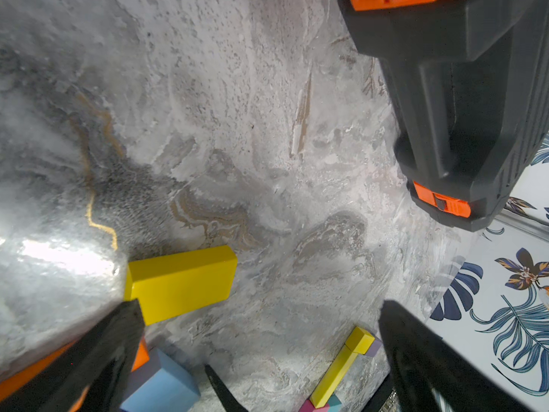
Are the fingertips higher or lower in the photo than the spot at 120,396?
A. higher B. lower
A.
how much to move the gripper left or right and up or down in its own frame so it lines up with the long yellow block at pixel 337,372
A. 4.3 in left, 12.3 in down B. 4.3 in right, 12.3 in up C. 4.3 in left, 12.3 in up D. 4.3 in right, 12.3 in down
D.
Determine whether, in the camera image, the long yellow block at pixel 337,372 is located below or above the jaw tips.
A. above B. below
B.
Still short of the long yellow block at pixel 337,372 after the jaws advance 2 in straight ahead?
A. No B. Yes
B.
